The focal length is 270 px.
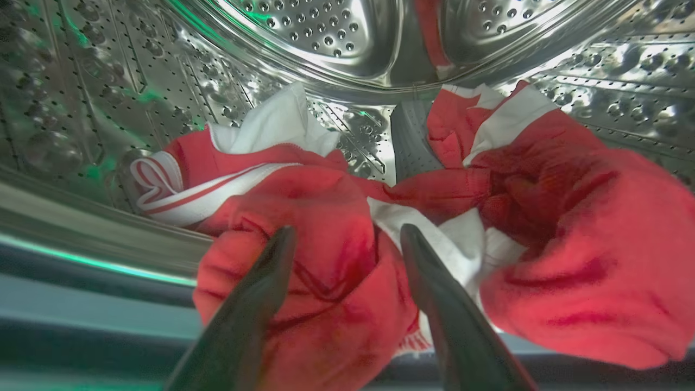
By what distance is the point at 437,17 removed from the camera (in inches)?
11.30

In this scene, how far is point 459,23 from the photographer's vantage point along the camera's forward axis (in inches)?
11.41

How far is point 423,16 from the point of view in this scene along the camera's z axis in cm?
28.5
